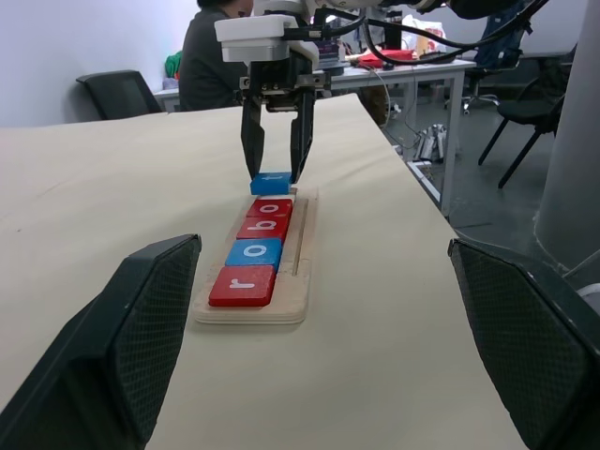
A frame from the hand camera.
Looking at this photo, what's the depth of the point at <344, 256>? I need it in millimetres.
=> 254
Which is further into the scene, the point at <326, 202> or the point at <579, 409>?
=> point at <326, 202>
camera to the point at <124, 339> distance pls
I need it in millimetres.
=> 61
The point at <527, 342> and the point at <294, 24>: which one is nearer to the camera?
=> point at <527, 342>
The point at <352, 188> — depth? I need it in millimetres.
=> 363
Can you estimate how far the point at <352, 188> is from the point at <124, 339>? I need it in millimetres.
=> 319
